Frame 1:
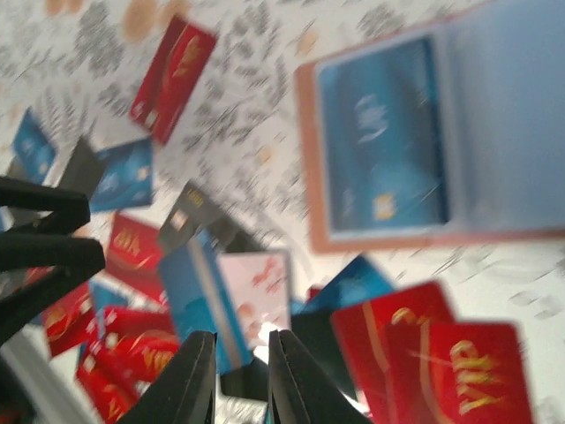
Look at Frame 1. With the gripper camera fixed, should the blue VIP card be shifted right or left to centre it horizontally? right
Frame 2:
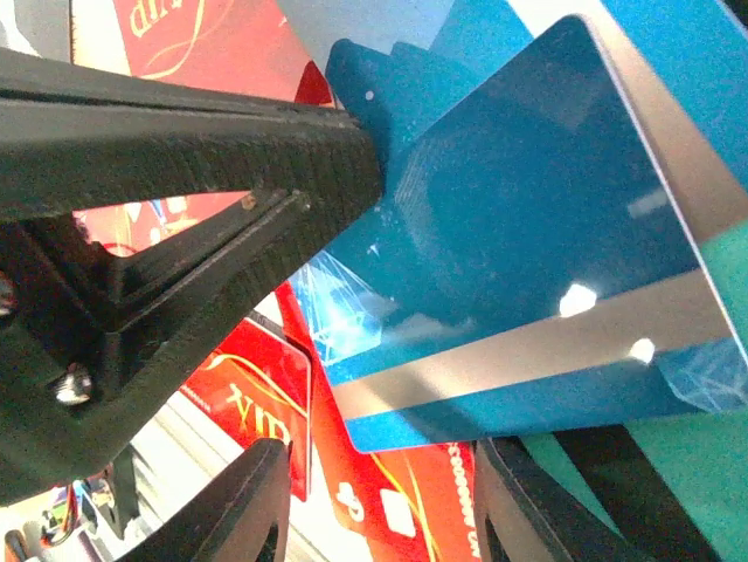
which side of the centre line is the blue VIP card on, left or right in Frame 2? right
